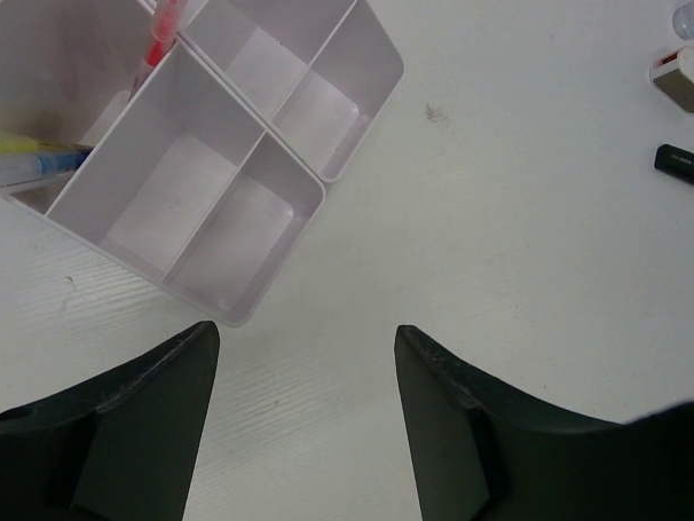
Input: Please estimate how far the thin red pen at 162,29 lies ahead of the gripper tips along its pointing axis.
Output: 10.6 cm
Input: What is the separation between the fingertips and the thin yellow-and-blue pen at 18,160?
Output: 12.6 cm
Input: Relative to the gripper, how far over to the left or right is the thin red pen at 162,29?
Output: left: 5.9 cm
